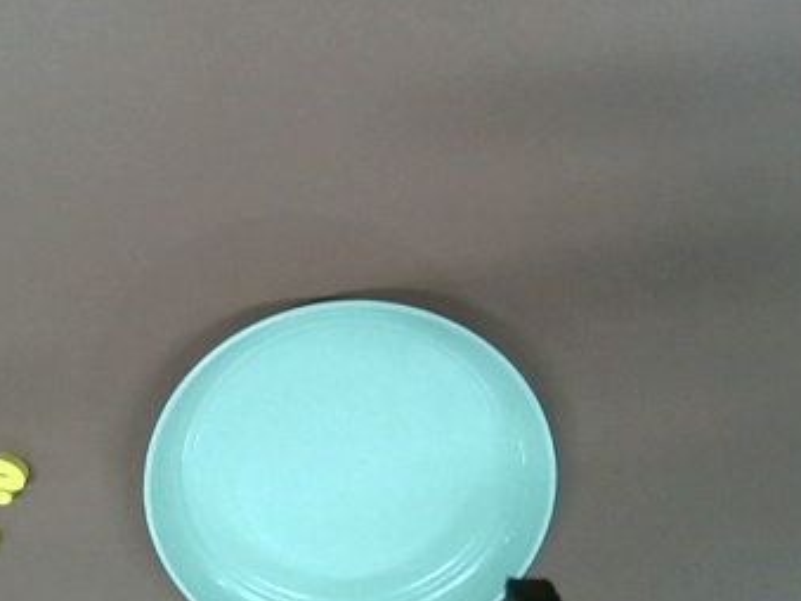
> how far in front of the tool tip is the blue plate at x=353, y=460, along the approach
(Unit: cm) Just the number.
28.5
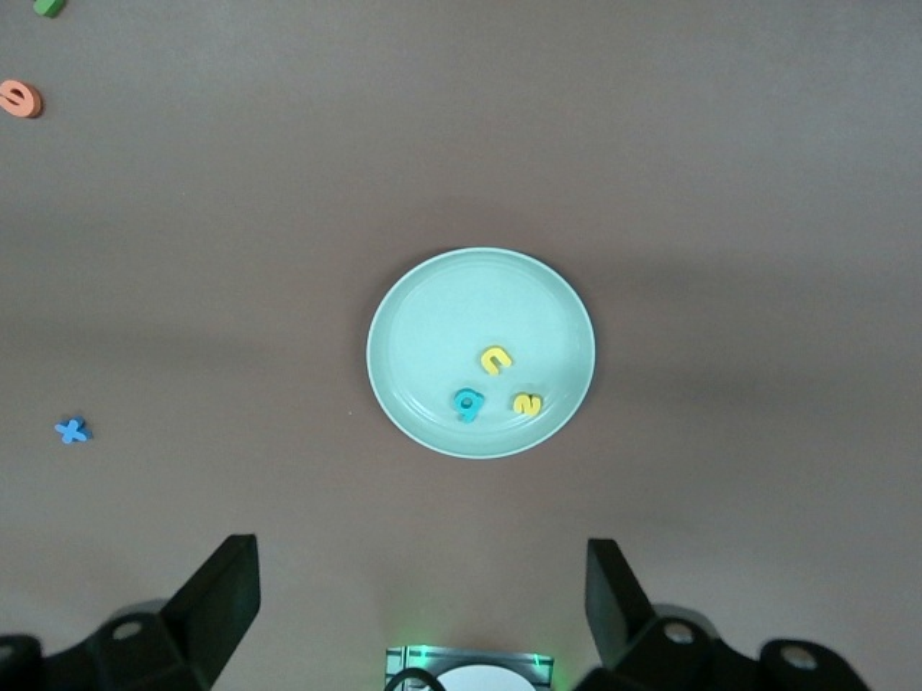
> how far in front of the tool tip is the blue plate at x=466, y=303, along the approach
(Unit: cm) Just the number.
33.2
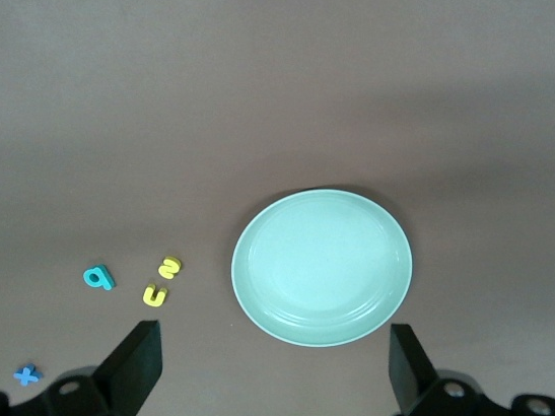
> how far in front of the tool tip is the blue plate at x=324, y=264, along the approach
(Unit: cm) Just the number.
28.0
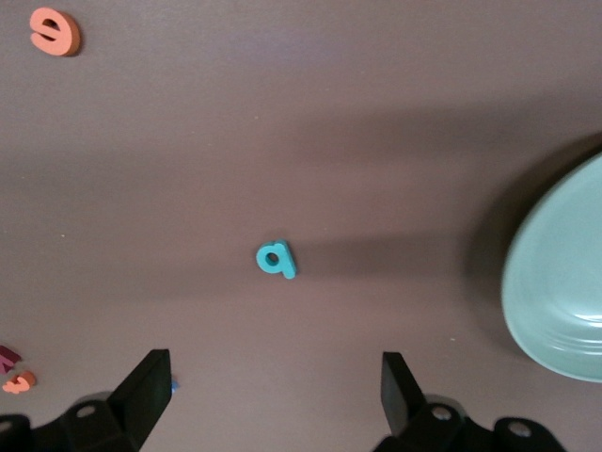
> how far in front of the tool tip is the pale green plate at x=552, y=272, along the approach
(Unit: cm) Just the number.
10.1
